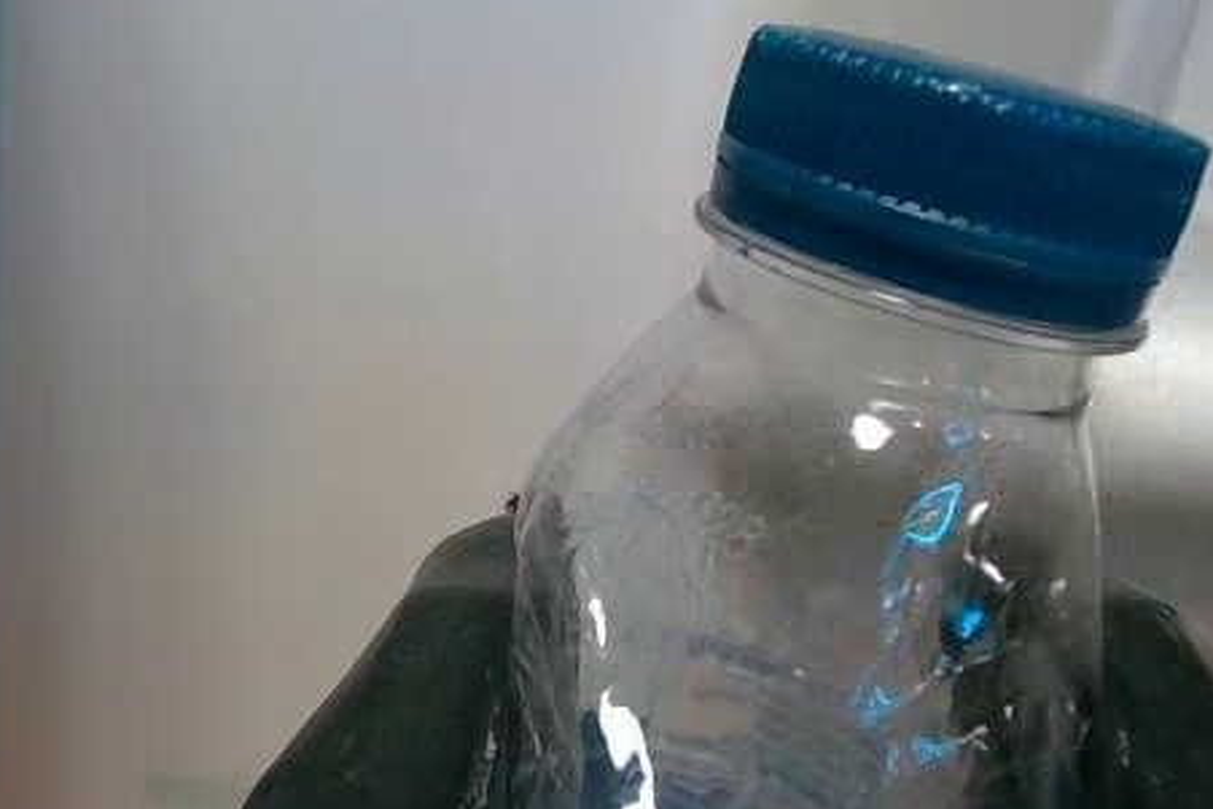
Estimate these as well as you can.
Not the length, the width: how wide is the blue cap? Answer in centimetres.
1.4 centimeters
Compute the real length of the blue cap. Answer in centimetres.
2.9 centimeters
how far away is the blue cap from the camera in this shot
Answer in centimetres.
6.3 centimeters
